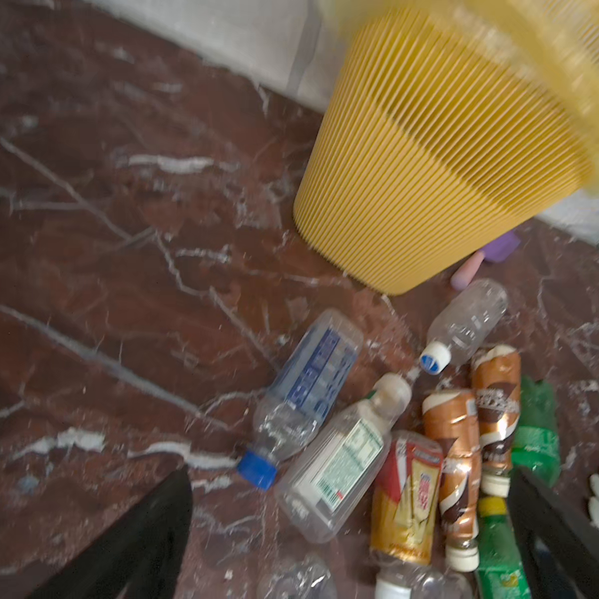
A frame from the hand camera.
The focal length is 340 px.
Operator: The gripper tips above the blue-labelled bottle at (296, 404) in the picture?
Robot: no
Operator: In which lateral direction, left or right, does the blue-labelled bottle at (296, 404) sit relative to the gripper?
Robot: left
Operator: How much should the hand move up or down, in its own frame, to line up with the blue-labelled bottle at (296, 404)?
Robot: down: 12.4 cm
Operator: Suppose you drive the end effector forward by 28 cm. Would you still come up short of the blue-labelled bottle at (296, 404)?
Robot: no
